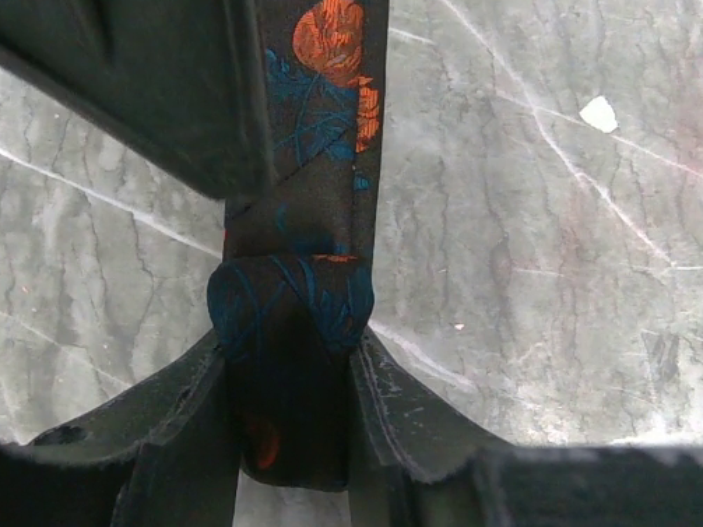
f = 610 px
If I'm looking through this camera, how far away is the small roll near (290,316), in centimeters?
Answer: 13.1
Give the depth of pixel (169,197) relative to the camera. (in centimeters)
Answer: 16.2
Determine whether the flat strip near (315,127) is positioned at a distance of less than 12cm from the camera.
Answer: no
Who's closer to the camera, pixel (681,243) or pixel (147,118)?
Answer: pixel (147,118)
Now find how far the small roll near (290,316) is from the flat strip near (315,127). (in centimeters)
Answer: 5.1
